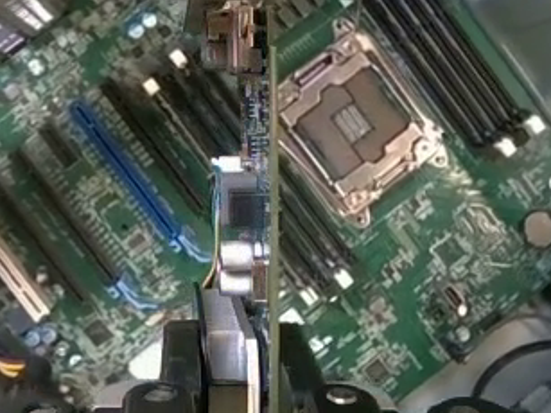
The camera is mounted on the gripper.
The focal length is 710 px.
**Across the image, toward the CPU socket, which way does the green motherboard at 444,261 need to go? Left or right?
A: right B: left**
B

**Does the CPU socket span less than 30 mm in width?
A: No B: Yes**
A

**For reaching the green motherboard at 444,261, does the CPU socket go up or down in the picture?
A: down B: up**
A

